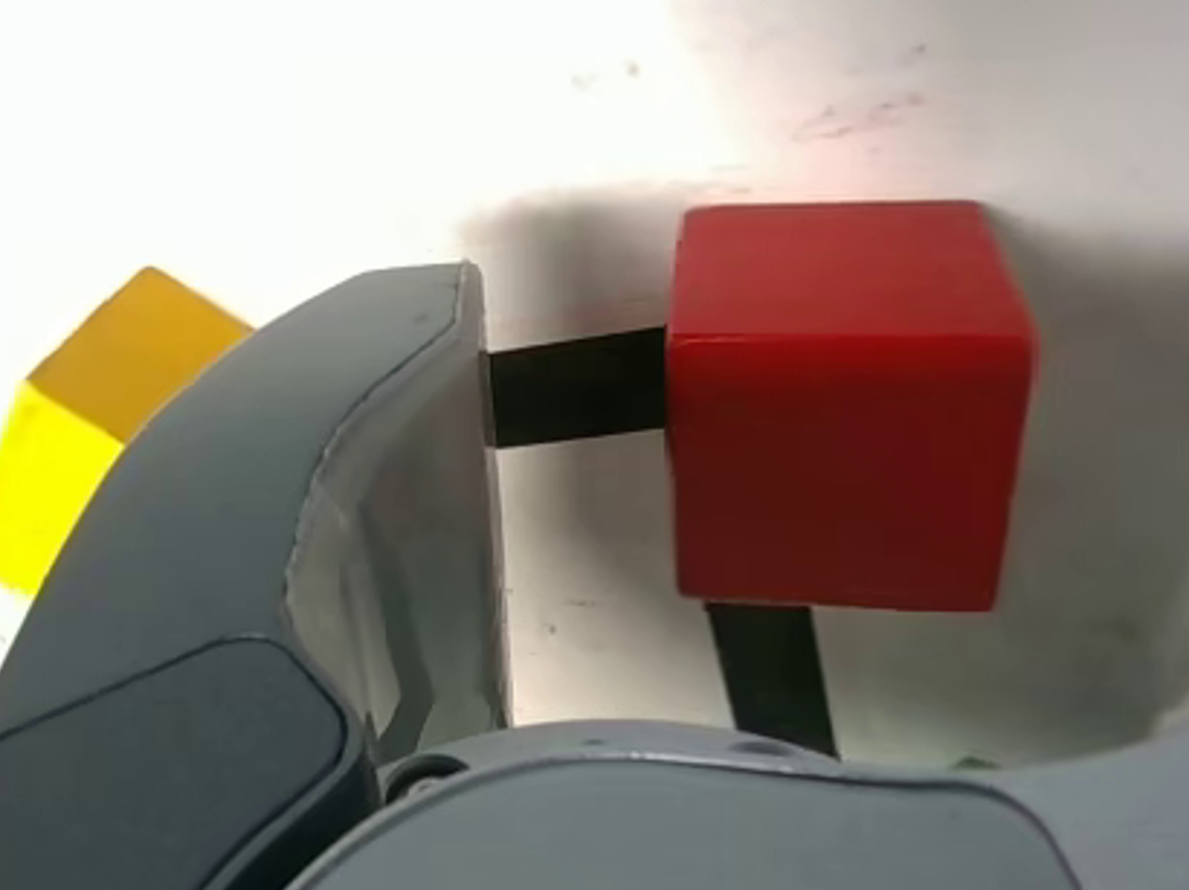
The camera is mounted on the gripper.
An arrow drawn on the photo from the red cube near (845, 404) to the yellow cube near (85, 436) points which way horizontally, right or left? left
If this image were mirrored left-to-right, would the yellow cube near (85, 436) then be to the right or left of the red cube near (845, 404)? right
